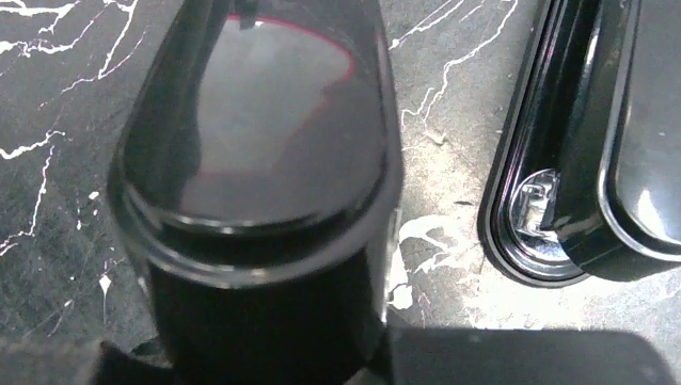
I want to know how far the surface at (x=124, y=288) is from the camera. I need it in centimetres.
17.2 cm.
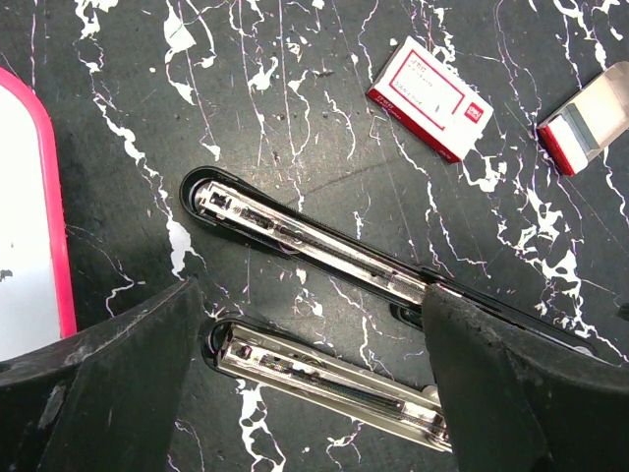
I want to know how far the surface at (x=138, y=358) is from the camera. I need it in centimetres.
10.0 cm.
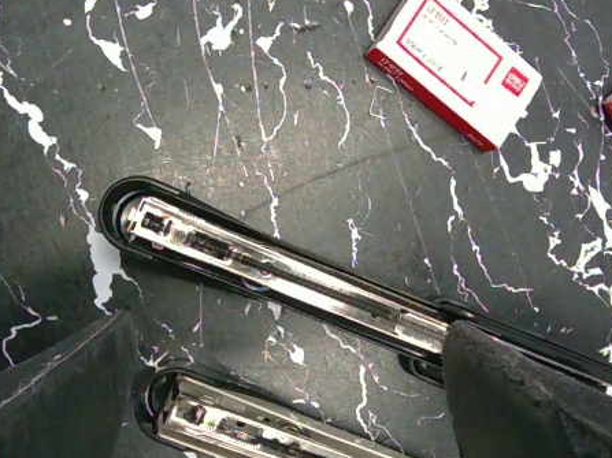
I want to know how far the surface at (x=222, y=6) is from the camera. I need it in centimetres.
23.6 cm.
